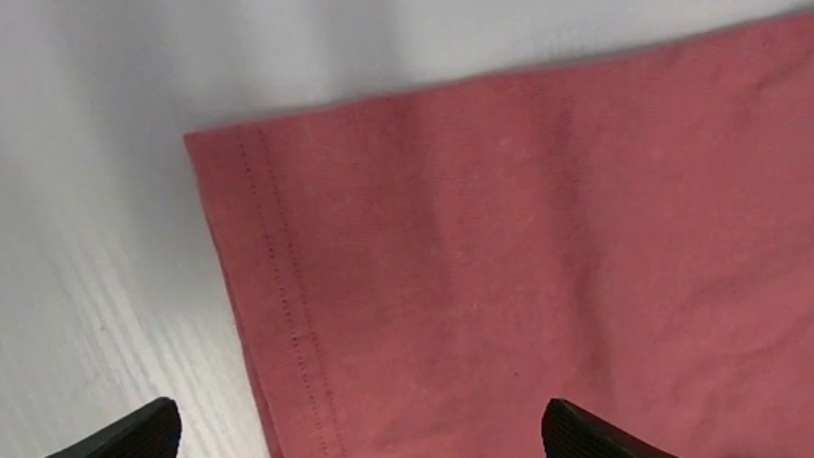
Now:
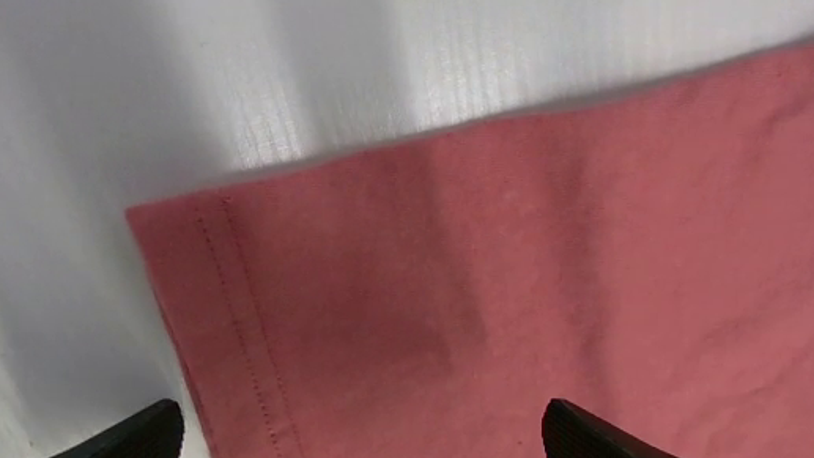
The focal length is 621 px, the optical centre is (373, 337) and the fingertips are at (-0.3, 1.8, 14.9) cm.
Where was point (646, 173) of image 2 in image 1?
[633, 130]
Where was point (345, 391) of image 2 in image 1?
[358, 307]
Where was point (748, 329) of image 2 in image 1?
[745, 287]
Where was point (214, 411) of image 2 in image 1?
[247, 312]
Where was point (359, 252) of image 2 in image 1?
[371, 185]
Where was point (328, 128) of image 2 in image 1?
[345, 74]
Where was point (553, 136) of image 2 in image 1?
[543, 91]
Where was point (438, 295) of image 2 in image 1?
[440, 228]
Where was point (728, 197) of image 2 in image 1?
[717, 157]
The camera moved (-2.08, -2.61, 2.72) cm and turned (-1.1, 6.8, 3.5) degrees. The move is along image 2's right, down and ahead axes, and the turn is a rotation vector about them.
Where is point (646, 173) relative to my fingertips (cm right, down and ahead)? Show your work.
Match in image 1: (633, 130)
Lens distortion: small
Corrected for the turn = (633, 130) rotated by (1.1, -6.8, -3.5) degrees = (539, 112)
Disparity in x = 539 - 646 = -107 px
Pixels from centre = 539 - 373 = 166 px
Depth = (focal length * move right - pixels from centre * move ahead) / disparity = (621 * (-2.08) - 166 * 2.72) / (-107) = (-1291.68 - 451.52) / (-107) = -1743.2 / (-107) = 16.3 cm
Right of the camera = (x - centre x) * depth / focal length = (646 - 373) * 16.3 / 621 = 7.2 cm
Down from the camera = (y - centre y) * depth / focal length = (173 - 337) * 16.3 / 621 = -4.3 cm
Offset = (right, down, depth) - fingertips = (7.2, -4.3, 16.3) - (-0.3, 1.8, 14.9) = (7.5, -6.1, 1.4) cm
Between the fingers? no
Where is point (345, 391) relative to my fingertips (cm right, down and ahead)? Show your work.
Match in image 1: (358, 307)
Lens distortion: small
Corrected for the turn = (358, 307) rotated by (1.1, -6.8, -3.5) degrees = (281, 298)
Disparity in y = 298 - 391 = -93 px
Pixels from centre = 298 - 337 = -39 px
Depth = (focal length * move down - pixels from centre * move ahead) / disparity = (621 * (-2.61) - (-39) * 2.72) / (-93) = (-1620.81 - (-106.08)) / (-93) = -1514.73 / (-93) = 16.3 cm
Right of the camera = (x - centre x) * depth / focal length = (345 - 373) * 16.3 / 621 = -0.7 cm
Down from the camera = (y - centre y) * depth / focal length = (391 - 337) * 16.3 / 621 = 1.4 cm
Offset = (right, down, depth) - fingertips = (-0.7, 1.4, 16.3) - (-0.3, 1.8, 14.9) = (-0.4, -0.4, 1.4) cm
Between the fingers? maybe
